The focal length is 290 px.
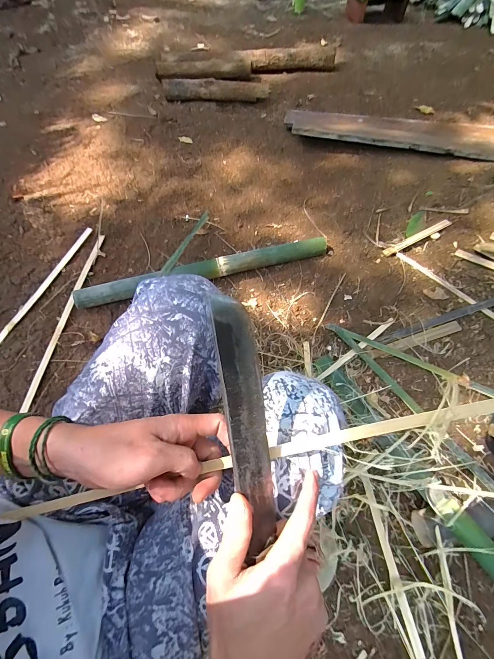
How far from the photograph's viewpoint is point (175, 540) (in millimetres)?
302

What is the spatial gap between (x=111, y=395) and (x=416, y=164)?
53.03 inches

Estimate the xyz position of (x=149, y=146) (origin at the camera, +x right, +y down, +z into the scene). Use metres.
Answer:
(-0.410, -0.771, 1.237)

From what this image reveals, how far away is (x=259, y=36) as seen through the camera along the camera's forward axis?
6.008 ft

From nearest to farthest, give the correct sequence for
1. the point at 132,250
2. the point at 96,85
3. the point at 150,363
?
the point at 150,363
the point at 132,250
the point at 96,85

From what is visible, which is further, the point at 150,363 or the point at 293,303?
the point at 293,303

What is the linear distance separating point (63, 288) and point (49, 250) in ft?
0.54

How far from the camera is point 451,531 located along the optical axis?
1.854ft

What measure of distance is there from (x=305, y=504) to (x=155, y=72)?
195.2 cm

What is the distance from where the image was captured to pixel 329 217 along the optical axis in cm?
103.2

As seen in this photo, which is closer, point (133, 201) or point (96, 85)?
point (133, 201)

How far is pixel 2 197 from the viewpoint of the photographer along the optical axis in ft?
3.67

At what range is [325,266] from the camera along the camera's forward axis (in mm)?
932

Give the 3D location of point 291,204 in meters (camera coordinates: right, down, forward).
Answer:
(0.163, -0.458, 1.077)

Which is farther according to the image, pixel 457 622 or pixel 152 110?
pixel 152 110

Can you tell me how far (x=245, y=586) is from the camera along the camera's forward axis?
21.8 cm

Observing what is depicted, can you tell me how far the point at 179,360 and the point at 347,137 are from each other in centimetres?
127.9

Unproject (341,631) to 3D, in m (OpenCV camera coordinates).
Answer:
(0.175, 0.558, 0.543)

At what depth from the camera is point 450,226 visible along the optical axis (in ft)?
3.06

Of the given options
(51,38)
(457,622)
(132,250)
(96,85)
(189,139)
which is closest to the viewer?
(457,622)

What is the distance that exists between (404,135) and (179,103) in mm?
1006

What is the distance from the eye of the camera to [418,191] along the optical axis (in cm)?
106.4

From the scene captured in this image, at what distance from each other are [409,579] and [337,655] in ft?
0.62
